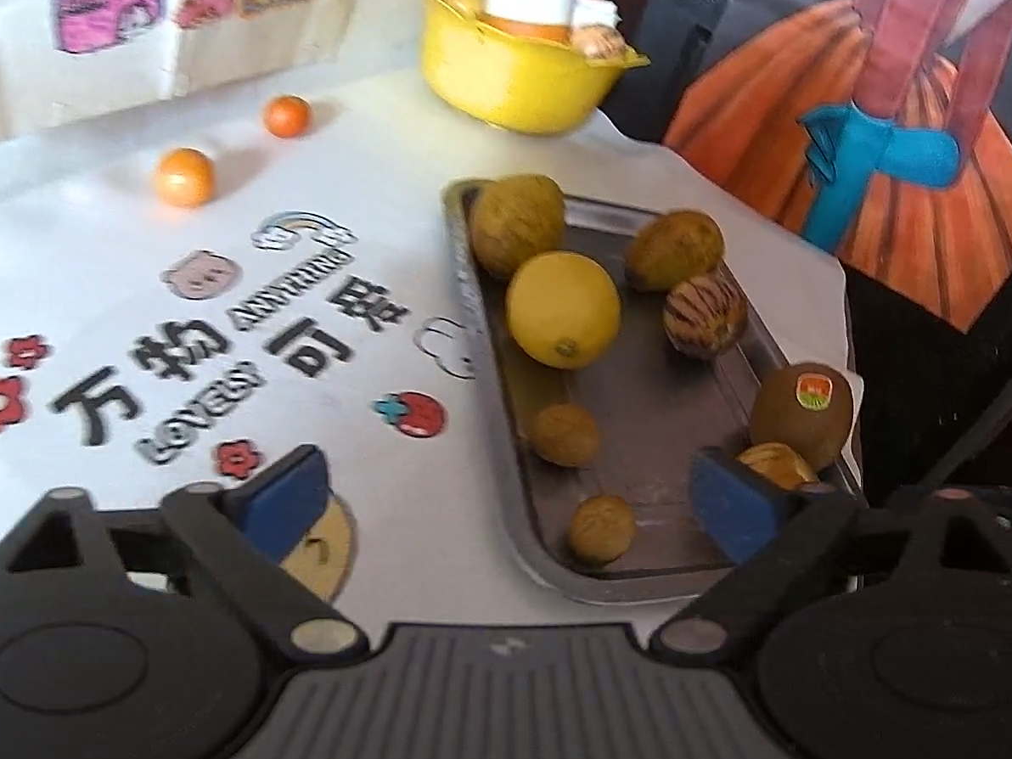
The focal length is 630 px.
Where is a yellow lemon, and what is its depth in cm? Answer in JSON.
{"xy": [561, 296], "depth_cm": 29.7}
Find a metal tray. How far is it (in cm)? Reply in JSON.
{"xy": [660, 407], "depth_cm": 32.5}
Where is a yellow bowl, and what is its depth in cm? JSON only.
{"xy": [528, 86], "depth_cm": 50.3}
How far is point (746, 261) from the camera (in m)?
0.512
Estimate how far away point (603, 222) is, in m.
0.460
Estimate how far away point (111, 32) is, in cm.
28.4
